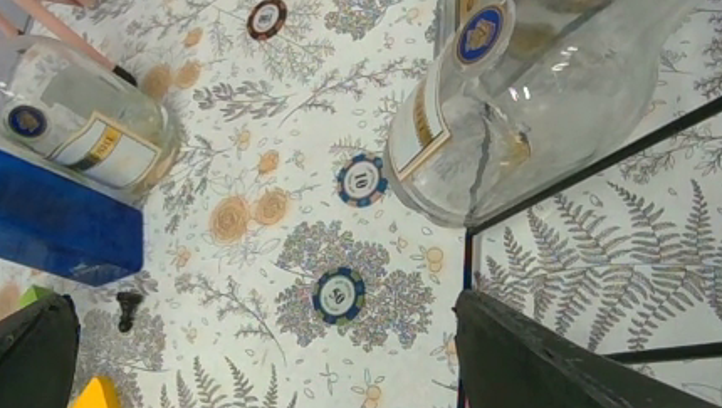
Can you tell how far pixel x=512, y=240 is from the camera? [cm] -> Somewhere near 45.5 cm.
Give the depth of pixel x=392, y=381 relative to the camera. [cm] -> Somewhere near 46.2 cm.
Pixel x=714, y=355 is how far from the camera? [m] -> Close to 0.387 m.
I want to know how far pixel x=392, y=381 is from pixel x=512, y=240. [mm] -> They're about 115 mm apart.
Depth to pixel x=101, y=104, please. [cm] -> About 54.2 cm.
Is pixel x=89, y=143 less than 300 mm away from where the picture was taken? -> no
